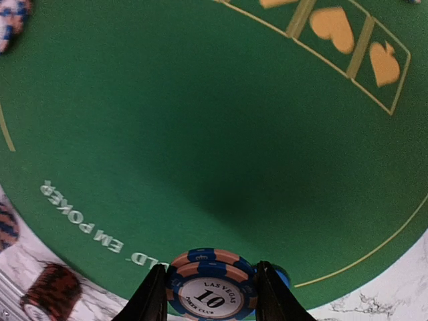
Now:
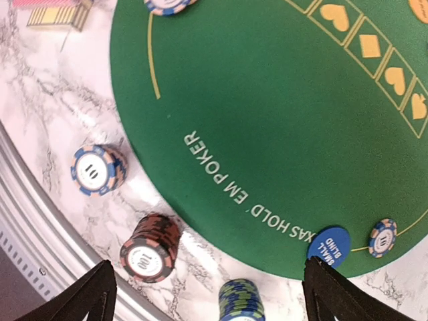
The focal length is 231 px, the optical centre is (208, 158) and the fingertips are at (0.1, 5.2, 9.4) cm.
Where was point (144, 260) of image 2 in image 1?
[37, 315]
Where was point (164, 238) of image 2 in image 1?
[47, 295]
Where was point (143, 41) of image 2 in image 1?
out of view
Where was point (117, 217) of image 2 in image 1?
[29, 267]
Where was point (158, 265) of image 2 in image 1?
[47, 319]
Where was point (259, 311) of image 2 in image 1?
out of view
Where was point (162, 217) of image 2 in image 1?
[57, 267]
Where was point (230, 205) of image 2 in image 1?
[108, 254]
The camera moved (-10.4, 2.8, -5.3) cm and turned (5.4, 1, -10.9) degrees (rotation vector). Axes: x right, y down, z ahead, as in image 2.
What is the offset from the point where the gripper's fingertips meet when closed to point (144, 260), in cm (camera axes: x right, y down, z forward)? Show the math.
Match in image 1: (37, 315)
Lens distortion: too large to triangulate
Depth by eye ≈ 15.1 cm
Right of the camera ≈ -4.6 cm
Down from the camera ≈ 7.3 cm
Offset = (right, down, depth) - fingertips = (-4.6, 7.3, 15.1) - (0.1, 5.2, 9.4) = (-4.7, 2.1, 5.7) cm
Between the fingers? no
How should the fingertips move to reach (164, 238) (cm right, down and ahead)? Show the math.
Match in image 1: (47, 295)
Lens distortion: too large to triangulate
Depth by eye ≈ 15.9 cm
Right of the camera ≈ -3.2 cm
Down from the camera ≈ 5.8 cm
Offset = (right, down, depth) - fingertips = (-3.2, 5.8, 15.9) - (0.1, 5.2, 9.4) = (-3.3, 0.6, 6.5) cm
Between the fingers? no
